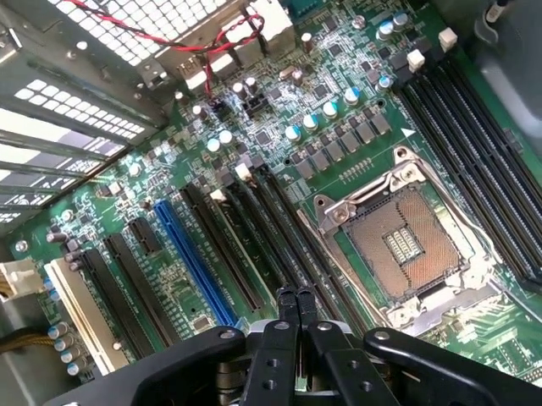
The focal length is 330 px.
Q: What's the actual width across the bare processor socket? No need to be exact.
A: 48 millimetres.
